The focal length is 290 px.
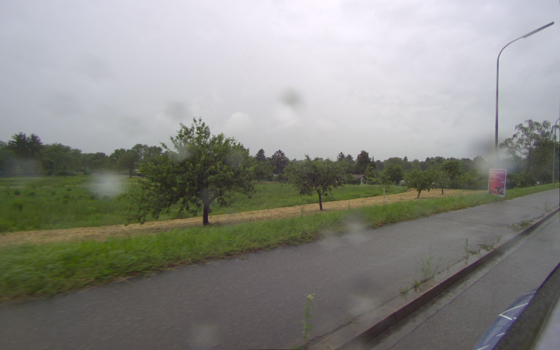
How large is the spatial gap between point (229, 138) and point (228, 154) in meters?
1.04

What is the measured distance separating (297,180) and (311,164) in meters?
1.76

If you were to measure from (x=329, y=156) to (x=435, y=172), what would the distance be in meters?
23.1

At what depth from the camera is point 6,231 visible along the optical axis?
18.6m

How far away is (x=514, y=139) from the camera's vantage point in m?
66.2

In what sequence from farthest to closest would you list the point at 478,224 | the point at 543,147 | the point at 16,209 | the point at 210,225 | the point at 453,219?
the point at 543,147, the point at 16,209, the point at 210,225, the point at 453,219, the point at 478,224

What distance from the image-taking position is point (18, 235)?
1699 centimetres

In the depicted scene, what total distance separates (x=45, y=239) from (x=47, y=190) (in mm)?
47947

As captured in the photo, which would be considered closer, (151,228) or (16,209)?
(151,228)

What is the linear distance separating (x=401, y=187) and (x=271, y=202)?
42.9 metres

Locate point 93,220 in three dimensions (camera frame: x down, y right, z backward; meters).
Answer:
(3.83, -14.77, -23.34)

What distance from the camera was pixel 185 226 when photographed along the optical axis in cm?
1813

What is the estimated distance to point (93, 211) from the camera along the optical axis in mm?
26412

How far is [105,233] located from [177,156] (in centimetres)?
613

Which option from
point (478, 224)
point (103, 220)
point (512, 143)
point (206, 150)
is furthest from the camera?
point (512, 143)

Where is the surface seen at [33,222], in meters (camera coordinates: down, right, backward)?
(3.60, -17.97, -21.39)

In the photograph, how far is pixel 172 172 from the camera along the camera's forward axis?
16.2 meters

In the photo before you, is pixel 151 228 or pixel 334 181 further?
pixel 334 181

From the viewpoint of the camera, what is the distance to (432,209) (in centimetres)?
952

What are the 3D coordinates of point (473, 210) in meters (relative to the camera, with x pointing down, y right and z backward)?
(1.34, 7.12, -10.43)

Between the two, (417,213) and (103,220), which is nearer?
(417,213)

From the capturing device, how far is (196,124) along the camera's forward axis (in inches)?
698

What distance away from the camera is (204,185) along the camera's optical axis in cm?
1546
